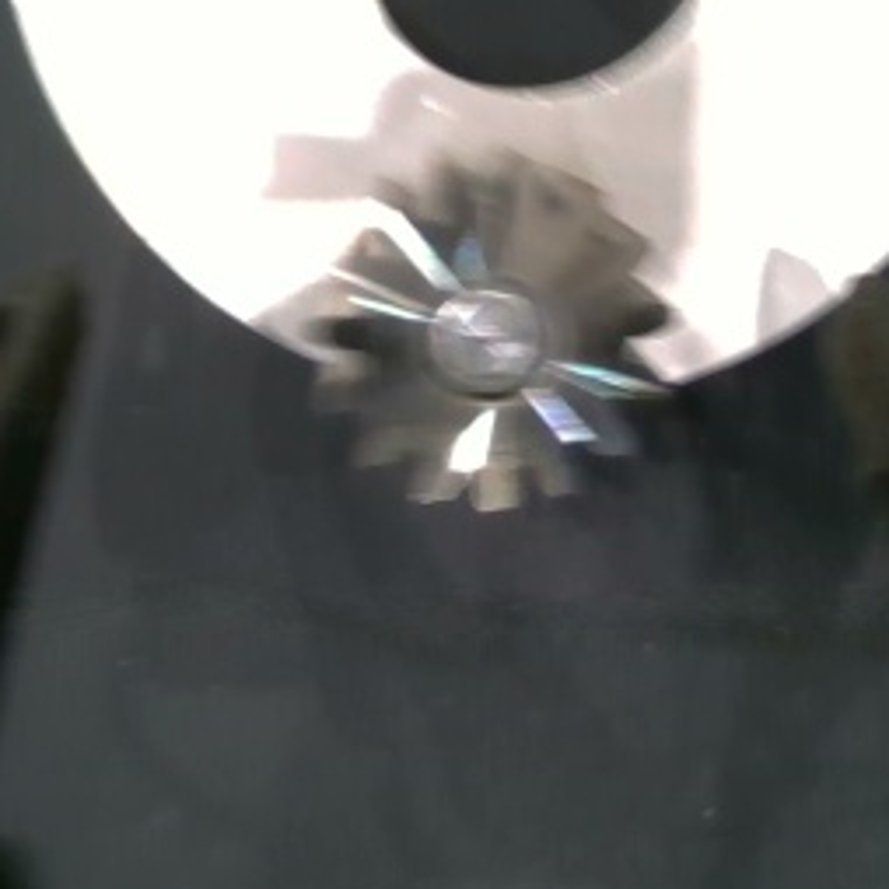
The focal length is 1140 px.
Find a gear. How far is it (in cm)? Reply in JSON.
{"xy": [491, 292], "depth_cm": 13.0}
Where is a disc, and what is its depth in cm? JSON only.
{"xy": [771, 134], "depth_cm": 15.6}
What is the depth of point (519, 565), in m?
0.180
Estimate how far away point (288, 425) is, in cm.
17.5
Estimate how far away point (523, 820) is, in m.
0.190
